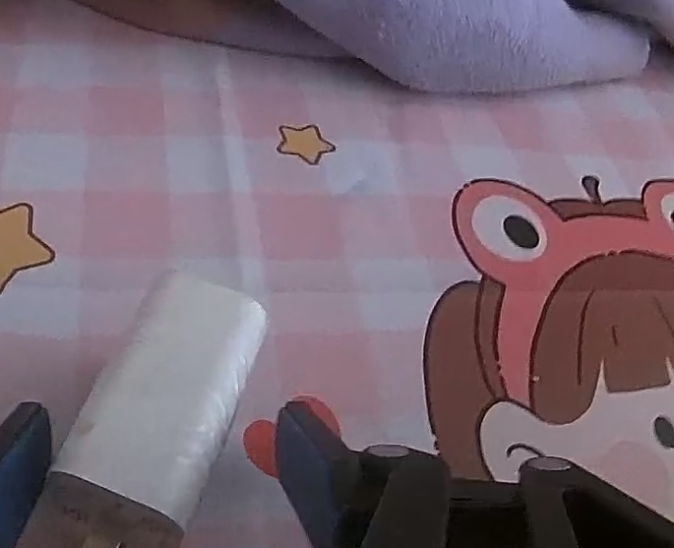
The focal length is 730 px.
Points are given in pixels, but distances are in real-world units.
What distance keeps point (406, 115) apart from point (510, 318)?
9.2cm

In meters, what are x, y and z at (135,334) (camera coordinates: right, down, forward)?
(-0.039, 0.012, 0.141)

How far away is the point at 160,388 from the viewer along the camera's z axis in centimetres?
13.2

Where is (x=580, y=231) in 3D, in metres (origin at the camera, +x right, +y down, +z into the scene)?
(0.090, -0.014, 0.258)

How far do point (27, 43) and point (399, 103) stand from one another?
0.472ft

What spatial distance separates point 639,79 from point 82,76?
0.878 ft

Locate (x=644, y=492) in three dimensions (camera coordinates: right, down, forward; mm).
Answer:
(93, 63, 197)

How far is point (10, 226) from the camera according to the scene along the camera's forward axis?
0.196 m

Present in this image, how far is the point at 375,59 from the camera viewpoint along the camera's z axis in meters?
0.261

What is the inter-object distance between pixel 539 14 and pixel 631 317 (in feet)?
0.396

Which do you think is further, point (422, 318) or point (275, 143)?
point (275, 143)

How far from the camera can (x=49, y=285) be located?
0.188m

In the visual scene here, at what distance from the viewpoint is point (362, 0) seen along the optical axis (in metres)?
0.240

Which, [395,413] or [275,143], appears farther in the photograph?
[275,143]

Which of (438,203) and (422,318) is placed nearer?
(422,318)

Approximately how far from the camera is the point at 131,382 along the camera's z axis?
13.2 cm

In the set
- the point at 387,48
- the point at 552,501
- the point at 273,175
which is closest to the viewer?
the point at 552,501

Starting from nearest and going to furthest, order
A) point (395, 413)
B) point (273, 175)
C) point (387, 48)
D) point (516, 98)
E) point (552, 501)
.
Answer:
point (552, 501) → point (395, 413) → point (273, 175) → point (387, 48) → point (516, 98)

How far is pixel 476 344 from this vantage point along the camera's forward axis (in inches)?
8.42

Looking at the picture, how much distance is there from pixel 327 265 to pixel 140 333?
87 mm

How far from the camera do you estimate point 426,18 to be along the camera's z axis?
0.818 ft

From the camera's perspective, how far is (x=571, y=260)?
0.813ft

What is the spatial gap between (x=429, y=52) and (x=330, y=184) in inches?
2.62
